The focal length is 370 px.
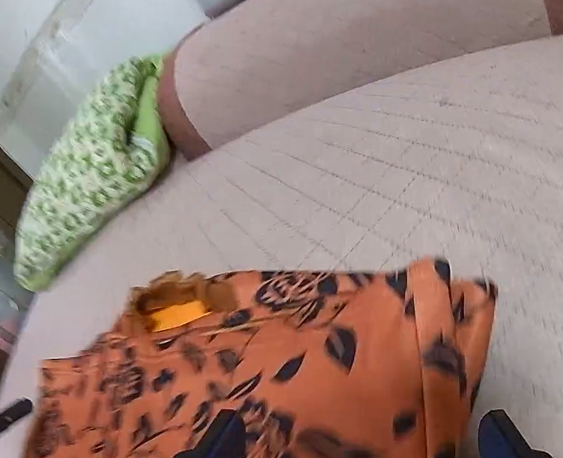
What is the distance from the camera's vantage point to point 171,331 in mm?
318

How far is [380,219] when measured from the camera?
0.948 ft

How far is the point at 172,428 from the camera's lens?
22.6 centimetres

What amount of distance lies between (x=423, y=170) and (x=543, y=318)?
0.174 metres

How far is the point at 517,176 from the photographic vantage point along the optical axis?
24.0 cm

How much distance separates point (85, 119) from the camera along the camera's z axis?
2.309 feet

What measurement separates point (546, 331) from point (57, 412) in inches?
18.83

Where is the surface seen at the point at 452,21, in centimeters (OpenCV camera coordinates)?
(21.5, -31.0, 43.6)

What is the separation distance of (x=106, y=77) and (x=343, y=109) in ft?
2.014

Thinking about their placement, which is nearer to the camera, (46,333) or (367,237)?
(367,237)

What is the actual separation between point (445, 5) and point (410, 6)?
0.162ft

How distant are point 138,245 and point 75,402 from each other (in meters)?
0.275

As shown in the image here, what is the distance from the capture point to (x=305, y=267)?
0.983 ft

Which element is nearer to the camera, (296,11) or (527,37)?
(527,37)

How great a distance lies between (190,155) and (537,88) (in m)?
0.608

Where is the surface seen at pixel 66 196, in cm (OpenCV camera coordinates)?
(-44.7, -9.0, 68.5)

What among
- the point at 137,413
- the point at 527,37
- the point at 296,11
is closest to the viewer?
the point at 137,413

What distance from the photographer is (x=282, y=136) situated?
53.4 cm

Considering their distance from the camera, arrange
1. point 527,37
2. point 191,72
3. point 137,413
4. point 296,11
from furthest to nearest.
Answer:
1. point 191,72
2. point 296,11
3. point 527,37
4. point 137,413

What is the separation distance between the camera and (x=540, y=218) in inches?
8.03

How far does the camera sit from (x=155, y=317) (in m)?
0.352

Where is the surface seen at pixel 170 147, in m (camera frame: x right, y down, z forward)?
(-0.235, -0.175, 0.754)
